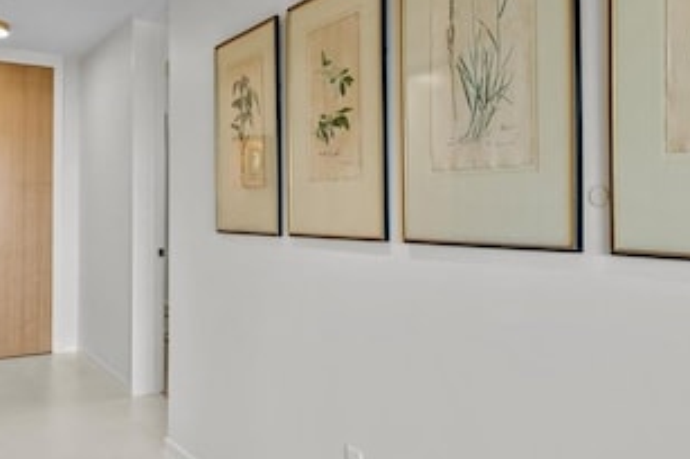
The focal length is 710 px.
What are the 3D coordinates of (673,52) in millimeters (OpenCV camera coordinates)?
(564, -307, 1247)

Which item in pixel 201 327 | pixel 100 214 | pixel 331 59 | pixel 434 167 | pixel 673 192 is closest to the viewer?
pixel 673 192

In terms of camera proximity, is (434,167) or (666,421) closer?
(666,421)

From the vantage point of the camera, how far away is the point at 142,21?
14.1 ft

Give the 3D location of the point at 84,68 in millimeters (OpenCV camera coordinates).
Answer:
(-2024, -1246, 5311)

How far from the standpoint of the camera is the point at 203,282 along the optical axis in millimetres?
2980

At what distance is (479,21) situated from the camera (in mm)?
1611

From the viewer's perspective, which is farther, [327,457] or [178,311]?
[178,311]

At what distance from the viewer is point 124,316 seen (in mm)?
4528

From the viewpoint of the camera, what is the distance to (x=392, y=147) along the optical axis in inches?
76.2

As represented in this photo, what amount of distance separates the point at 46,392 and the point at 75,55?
8.39 ft

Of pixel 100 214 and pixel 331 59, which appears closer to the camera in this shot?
pixel 331 59

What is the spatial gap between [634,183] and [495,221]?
1.14 feet

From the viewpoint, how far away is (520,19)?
1517 millimetres

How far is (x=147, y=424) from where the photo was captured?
3796 millimetres

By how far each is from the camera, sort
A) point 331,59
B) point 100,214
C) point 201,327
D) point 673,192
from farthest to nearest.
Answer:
point 100,214
point 201,327
point 331,59
point 673,192

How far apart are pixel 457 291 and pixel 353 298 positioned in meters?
0.43

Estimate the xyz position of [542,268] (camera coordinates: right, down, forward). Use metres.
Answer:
(0.41, 0.08, 1.51)

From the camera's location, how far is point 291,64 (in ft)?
7.69

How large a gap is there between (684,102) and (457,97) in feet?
1.83

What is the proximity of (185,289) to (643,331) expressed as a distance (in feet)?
7.22

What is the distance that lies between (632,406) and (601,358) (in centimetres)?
10

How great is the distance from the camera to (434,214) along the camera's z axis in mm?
1763
